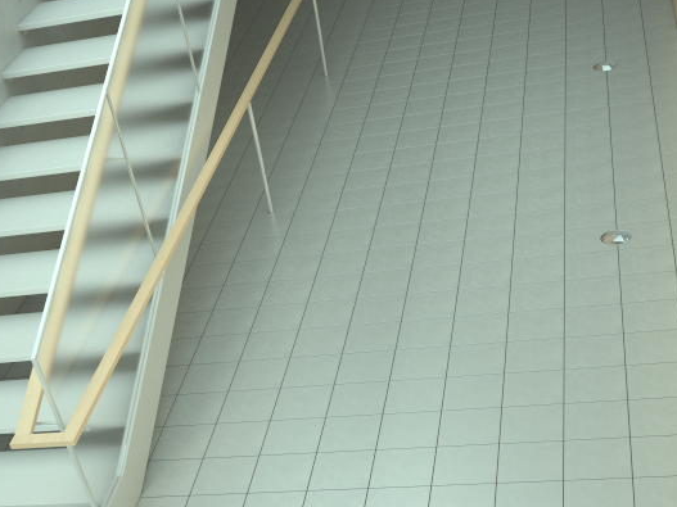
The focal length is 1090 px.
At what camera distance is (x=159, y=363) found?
6289mm

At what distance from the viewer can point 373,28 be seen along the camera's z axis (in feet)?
39.1

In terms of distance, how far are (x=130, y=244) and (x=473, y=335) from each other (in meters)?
2.04

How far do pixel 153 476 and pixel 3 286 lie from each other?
1677 mm

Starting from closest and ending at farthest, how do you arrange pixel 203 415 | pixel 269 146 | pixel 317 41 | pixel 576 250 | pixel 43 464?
1. pixel 43 464
2. pixel 203 415
3. pixel 576 250
4. pixel 269 146
5. pixel 317 41

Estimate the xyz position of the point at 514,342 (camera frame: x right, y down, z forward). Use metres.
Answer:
(1.01, 0.50, 6.48)

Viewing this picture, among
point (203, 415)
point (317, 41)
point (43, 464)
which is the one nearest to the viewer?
point (43, 464)

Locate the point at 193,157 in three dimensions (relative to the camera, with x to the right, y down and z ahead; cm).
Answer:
(-91, -56, 729)

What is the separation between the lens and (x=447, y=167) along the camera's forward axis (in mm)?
8756

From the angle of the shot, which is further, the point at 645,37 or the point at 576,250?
the point at 645,37

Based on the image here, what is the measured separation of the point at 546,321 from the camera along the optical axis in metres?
6.62

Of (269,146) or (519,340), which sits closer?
(519,340)

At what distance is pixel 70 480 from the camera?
5.70 metres

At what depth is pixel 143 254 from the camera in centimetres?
630

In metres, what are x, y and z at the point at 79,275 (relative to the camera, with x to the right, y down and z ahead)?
(-1.25, 0.10, 5.44)

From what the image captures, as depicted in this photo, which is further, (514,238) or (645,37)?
(645,37)

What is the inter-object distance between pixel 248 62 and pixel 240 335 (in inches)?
205

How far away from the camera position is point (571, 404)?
5.85m

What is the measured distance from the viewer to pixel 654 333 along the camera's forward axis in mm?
6319

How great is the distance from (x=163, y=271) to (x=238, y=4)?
24.8ft

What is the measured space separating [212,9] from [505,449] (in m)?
3.91

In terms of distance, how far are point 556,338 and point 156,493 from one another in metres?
2.45

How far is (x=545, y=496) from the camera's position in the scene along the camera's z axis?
5.22 metres
